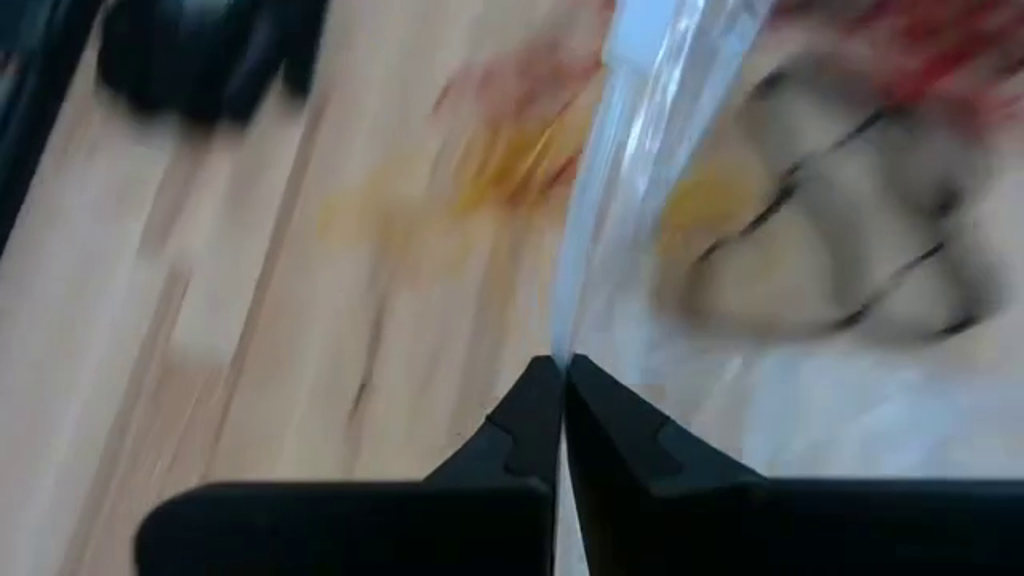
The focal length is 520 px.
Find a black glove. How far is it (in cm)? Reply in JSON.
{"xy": [194, 53], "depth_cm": 31.2}
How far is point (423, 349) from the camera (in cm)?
27.6
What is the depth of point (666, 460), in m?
0.063
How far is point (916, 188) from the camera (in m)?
0.255
